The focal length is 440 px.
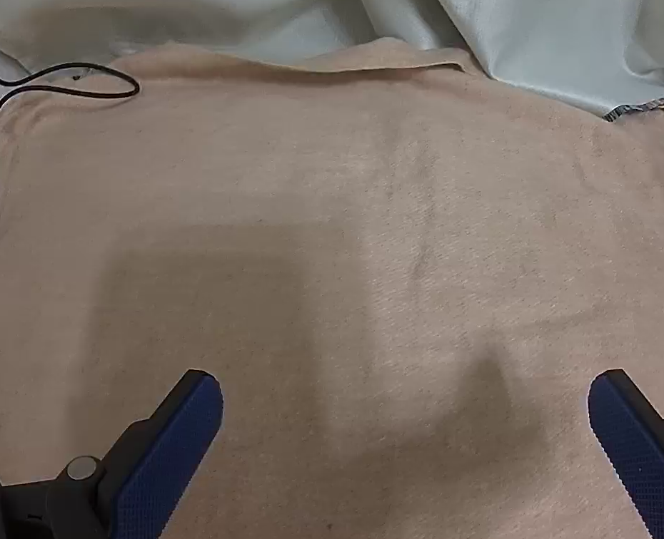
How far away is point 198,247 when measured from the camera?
20.2cm

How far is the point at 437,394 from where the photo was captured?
0.152 metres

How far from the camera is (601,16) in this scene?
0.241 metres

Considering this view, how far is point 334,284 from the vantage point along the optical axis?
0.184m

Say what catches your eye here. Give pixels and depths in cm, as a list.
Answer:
- beige cloth [397,245]: 19.3 cm

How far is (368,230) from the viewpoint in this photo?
199 mm

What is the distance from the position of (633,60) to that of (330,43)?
0.251 metres

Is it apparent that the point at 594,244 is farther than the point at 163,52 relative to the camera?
No

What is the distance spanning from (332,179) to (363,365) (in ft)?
0.332

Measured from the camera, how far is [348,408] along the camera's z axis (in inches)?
6.00

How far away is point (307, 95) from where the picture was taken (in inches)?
10.56

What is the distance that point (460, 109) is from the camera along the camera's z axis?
0.817 feet

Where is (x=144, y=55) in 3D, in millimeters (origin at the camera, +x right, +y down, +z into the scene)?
(-157, -165, 298)

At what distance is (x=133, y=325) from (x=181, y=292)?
2.7 centimetres

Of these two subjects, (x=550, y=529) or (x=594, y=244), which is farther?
(x=594, y=244)

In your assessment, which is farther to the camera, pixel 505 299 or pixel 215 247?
pixel 215 247

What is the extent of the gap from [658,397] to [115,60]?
41.9cm

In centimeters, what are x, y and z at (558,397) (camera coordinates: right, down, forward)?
(8.4, 5.0, 14.5)
